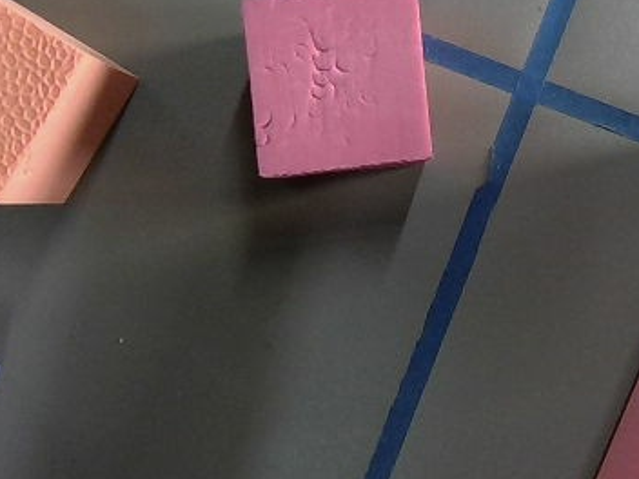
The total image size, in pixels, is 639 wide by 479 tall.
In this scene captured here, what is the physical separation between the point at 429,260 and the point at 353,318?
0.040 metres

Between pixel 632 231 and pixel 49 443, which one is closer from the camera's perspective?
pixel 632 231

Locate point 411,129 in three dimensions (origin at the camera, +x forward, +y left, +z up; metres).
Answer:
(0.289, -0.032, 0.038)

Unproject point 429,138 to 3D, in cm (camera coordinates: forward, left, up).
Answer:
(28.8, -3.8, 3.5)

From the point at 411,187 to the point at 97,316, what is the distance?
14.1 cm

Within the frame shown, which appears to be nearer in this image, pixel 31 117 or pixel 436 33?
pixel 31 117

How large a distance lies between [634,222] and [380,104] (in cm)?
12.7

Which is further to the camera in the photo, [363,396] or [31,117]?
[363,396]

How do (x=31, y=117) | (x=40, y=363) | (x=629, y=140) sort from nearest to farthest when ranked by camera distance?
(x=31, y=117)
(x=629, y=140)
(x=40, y=363)

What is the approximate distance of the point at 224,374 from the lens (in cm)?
35.7

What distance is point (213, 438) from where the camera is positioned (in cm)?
35.9

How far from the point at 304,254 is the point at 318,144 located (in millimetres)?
72

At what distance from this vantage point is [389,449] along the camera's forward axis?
0.353 meters

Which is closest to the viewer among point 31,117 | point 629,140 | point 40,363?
point 31,117

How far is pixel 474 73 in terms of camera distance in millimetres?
341

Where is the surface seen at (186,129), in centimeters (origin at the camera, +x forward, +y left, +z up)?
(35.3, 5.5, 4.6)

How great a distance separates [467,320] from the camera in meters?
0.347

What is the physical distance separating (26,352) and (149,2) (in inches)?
6.07

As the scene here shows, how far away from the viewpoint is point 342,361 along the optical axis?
353 millimetres

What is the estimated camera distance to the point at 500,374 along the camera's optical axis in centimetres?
34.7

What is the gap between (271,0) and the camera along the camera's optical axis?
0.290 metres

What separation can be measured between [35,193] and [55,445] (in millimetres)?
111

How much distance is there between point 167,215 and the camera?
0.355 metres
